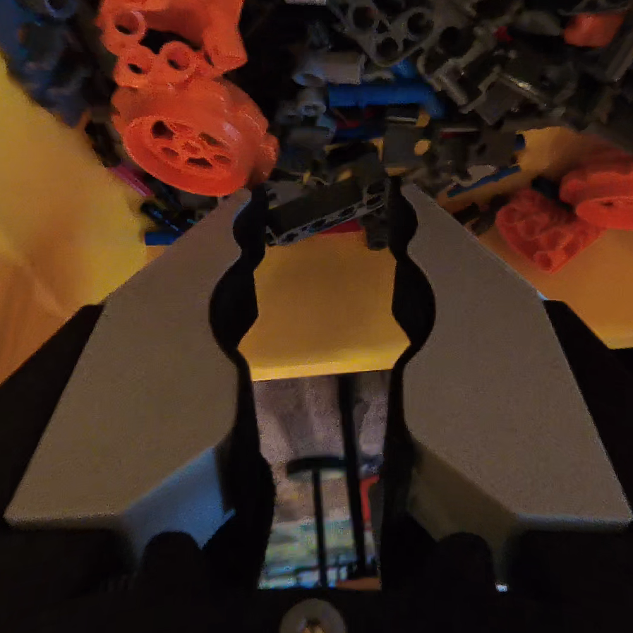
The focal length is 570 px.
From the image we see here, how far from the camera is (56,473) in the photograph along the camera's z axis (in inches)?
2.85

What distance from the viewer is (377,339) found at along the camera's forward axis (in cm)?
18.5

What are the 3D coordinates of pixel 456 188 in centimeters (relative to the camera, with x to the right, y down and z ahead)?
(4.5, -4.2, 17.8)

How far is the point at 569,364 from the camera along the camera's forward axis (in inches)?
3.27

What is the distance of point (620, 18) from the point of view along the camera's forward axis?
4.45 inches

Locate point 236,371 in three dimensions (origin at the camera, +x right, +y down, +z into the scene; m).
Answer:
(-0.011, 0.007, 0.084)

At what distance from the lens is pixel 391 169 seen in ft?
0.526

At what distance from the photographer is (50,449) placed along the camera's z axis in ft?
0.246

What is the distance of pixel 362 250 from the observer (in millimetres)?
196

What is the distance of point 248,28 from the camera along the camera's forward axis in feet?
0.367

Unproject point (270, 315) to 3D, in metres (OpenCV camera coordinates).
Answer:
(-0.015, -0.002, 0.190)

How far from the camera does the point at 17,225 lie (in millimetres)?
116
